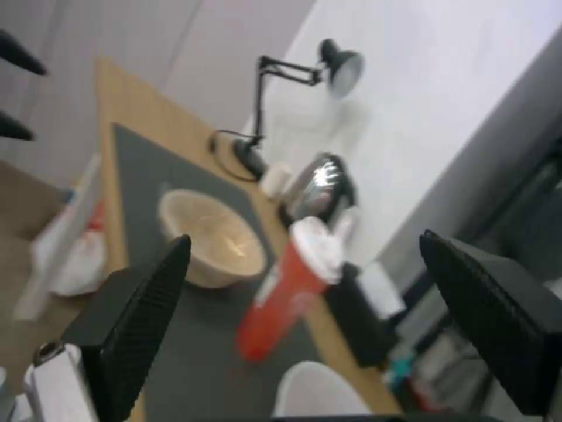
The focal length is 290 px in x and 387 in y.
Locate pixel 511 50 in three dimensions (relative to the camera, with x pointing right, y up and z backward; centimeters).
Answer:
(60.3, 32.1, -73.8)

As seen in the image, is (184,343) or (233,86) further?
(233,86)

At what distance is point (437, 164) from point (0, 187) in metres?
1.69

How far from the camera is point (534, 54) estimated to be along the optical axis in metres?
0.70

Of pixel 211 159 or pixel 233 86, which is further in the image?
pixel 233 86

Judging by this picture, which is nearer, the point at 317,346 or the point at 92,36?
the point at 317,346

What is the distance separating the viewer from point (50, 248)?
112.7cm

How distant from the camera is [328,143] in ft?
3.59

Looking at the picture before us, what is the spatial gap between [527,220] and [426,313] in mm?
633

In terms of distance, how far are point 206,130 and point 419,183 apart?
0.68 metres

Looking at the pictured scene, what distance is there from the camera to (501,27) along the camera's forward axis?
76.3 centimetres

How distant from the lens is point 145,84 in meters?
0.83

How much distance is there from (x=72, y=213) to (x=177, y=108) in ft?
1.30

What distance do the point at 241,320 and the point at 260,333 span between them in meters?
0.08

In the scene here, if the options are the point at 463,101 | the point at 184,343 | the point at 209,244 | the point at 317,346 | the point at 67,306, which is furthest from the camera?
the point at 67,306

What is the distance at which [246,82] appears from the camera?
4.566 ft

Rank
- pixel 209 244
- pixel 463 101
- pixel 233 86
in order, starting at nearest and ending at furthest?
1. pixel 209 244
2. pixel 463 101
3. pixel 233 86

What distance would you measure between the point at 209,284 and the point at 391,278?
696mm

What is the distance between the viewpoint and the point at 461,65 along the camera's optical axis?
0.81 meters

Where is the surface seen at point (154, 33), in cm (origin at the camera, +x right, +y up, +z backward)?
(-54.3, 57.5, -120.1)

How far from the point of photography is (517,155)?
0.88 metres

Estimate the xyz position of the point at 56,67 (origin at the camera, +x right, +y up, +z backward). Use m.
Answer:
(-0.934, 0.451, -1.163)

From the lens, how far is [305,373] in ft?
1.33
